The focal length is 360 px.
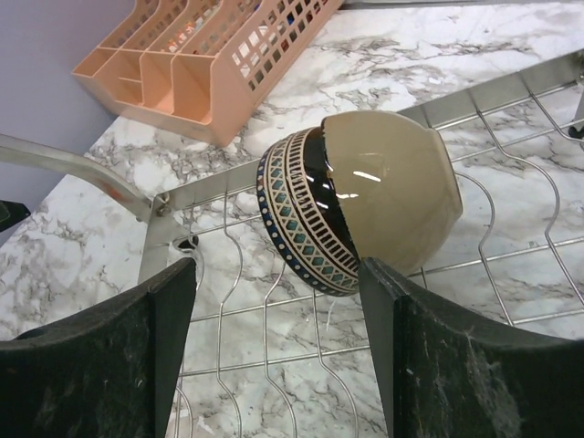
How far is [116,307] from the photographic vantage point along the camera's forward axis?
93mm

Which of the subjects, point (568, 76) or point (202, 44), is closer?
point (568, 76)

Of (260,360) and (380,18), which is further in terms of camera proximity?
(380,18)

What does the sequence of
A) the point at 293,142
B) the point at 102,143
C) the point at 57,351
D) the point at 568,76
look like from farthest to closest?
1. the point at 102,143
2. the point at 568,76
3. the point at 293,142
4. the point at 57,351

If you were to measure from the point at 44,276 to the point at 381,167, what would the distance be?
0.483 meters

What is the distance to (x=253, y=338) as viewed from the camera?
1.011 ft

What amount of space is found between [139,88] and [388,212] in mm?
504

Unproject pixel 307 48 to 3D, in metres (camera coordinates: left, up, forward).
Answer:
(-0.019, 0.245, 0.509)

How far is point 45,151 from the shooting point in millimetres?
243

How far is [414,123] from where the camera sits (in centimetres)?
20.3

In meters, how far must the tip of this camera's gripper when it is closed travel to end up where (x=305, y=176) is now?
0.061

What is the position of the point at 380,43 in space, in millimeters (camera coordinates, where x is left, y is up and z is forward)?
(-110, 225, 453)

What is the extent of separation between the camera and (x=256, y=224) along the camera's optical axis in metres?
0.373

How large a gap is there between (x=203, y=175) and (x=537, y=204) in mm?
351

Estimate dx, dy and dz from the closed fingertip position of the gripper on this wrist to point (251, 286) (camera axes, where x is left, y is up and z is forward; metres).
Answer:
(0.033, -0.043, 0.186)

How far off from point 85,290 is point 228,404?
24.9cm

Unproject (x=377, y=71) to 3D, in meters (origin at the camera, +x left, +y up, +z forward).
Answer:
(-0.100, 0.178, 0.426)

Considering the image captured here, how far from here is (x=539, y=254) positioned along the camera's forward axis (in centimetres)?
25.5

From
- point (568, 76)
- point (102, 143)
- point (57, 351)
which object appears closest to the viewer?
point (57, 351)

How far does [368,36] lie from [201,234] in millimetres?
333

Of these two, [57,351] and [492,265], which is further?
[492,265]

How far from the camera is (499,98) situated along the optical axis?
27.0 centimetres

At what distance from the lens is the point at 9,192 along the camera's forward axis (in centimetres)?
57.0

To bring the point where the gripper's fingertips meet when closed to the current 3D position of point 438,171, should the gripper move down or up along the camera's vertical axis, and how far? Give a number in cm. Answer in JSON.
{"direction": "up", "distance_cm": 4.4}

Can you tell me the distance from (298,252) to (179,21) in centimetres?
47.1

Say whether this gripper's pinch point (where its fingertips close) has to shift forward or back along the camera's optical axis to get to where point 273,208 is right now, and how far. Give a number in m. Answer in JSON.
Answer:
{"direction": "forward", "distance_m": 0.048}

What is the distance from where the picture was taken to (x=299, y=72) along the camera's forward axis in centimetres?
48.7
